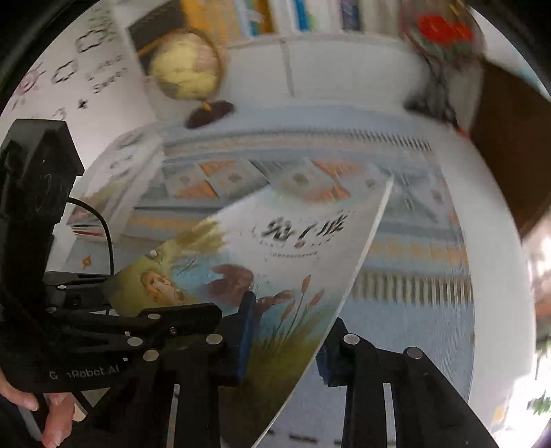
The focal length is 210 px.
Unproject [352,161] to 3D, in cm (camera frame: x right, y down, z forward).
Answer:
(11.0, -12.2, 28.4)

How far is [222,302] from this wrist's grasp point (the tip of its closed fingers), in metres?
0.05

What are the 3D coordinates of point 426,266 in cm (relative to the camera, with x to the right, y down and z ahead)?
(15.4, 2.4, 18.2)

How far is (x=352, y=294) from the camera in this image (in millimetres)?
184

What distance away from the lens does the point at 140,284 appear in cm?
13.6

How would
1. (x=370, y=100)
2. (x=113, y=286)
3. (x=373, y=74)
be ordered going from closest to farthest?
(x=113, y=286)
(x=373, y=74)
(x=370, y=100)

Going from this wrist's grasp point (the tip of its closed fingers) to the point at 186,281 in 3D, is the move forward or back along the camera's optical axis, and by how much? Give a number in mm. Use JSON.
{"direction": "forward", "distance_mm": 29}

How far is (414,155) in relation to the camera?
0.910ft

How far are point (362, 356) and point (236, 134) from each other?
0.42 m

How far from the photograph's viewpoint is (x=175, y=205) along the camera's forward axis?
0.29 meters

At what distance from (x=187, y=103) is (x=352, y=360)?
75.6 centimetres

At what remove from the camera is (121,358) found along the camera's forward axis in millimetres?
61

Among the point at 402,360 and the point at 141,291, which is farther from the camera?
the point at 141,291

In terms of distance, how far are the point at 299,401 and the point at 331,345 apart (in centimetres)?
10.8

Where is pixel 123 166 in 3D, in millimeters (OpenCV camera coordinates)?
(-288, -143, 299)

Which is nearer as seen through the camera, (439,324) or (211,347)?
(211,347)

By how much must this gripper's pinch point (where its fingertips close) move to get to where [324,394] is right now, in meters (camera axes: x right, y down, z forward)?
(0.038, 0.088, 0.012)

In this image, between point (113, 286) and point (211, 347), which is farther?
point (113, 286)

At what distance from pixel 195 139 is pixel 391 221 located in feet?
1.38

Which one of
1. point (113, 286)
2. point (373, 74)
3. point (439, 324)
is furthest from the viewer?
point (373, 74)

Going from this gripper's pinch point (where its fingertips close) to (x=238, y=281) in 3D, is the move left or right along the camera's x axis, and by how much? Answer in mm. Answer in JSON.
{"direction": "left", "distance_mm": 32}

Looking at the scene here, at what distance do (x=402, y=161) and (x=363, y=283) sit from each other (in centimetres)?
21.6

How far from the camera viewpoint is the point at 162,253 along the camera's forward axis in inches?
6.52

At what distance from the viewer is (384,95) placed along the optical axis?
0.39 meters

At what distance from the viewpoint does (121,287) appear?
12.4 cm

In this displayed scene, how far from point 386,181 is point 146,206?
374 mm

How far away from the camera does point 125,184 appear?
29.9 centimetres
